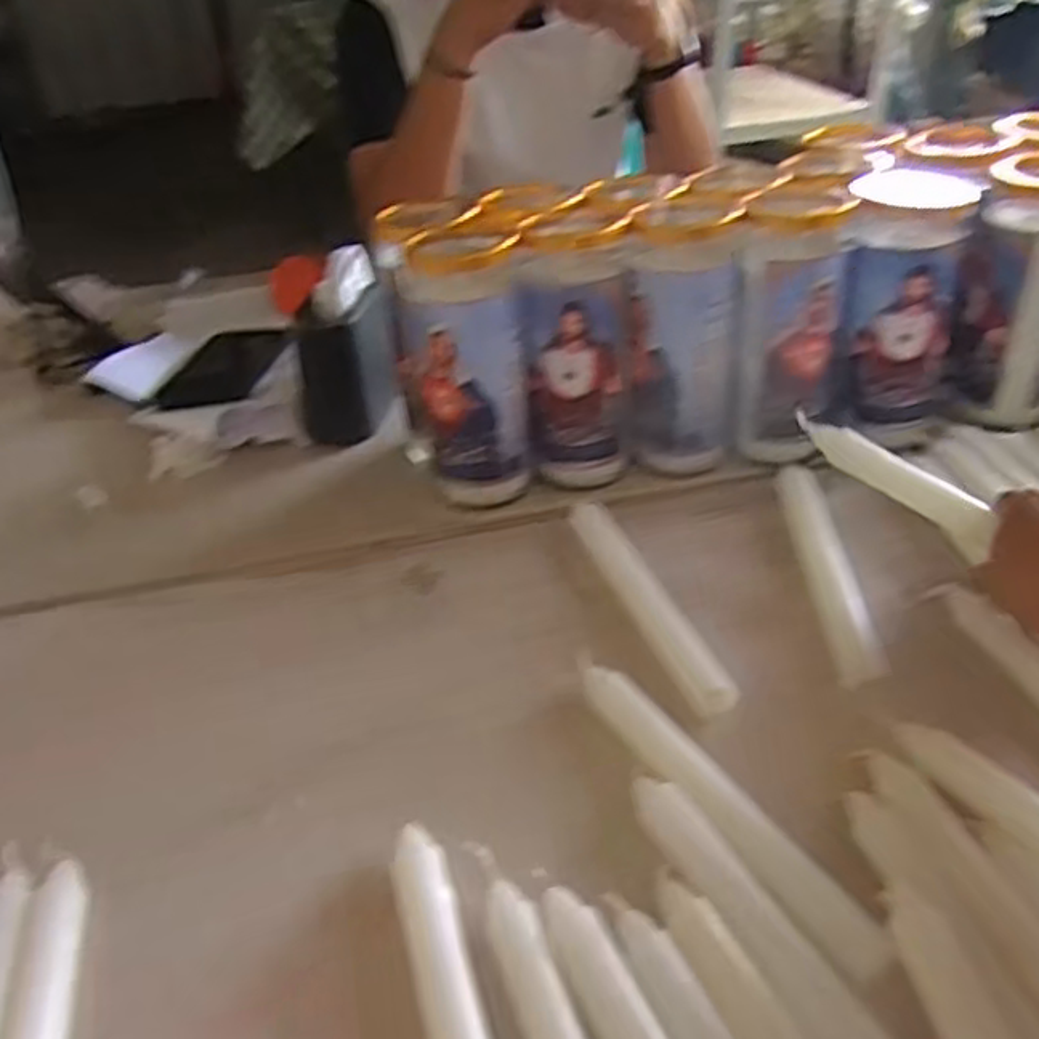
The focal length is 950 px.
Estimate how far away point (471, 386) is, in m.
0.61
